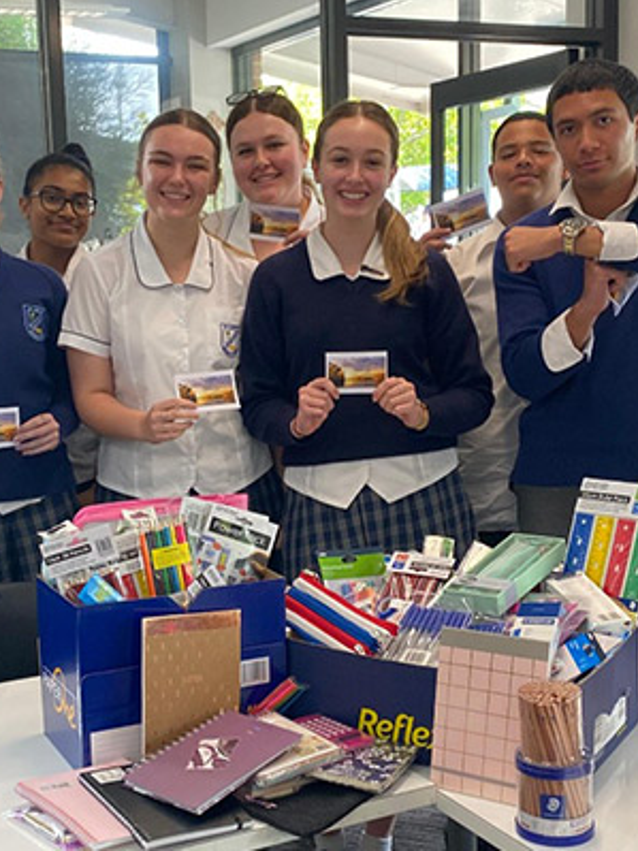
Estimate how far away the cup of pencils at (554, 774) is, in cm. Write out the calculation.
Edge pixels: (556, 680), (554, 847)
Actual size: about 19.8 cm
Apparent size = sqrt((556 - 554)^2 + (847 - 680)^2) = 167 px
Focal length: about 1080 px
Depth = focal length * actual size / apparent size = 1080 * 19.8 / 167 = 128.0 cm
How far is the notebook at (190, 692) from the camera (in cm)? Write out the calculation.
Edge pixels: (151, 617), (151, 756)
Actual size: about 19.6 cm
Apparent size = 756 - 617 = 139 px
Depth = focal length * actual size / apparent size = 1080 * 19.6 / 139 = 152.3 cm
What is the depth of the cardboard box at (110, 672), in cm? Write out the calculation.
Edge pixels: (39, 672), (287, 672)
Actual size: about 34.6 cm
Apparent size = 287 - 39 = 248 px
Depth = focal length * actual size / apparent size = 1080 * 34.6 / 248 = 150.7 cm
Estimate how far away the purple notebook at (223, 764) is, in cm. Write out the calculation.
Edge pixels: (125, 783), (301, 734)
Actual size: about 24.0 cm
Apparent size = sqrt((301 - 125)^2 + (783 - 734)^2) = 183 px
Depth = focal length * actual size / apparent size = 1080 * 24.0 / 183 = 141.6 cm
